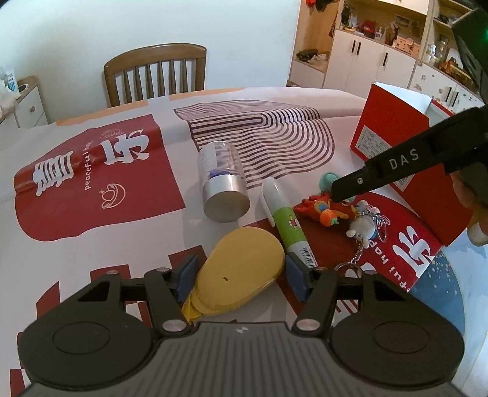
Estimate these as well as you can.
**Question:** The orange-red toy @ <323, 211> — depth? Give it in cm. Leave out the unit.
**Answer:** 19.0

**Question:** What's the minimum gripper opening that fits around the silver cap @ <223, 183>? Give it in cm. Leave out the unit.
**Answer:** 3.5

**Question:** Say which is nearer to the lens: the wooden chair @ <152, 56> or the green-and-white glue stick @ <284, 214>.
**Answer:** green-and-white glue stick

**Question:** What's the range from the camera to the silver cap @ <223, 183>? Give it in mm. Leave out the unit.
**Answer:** 178

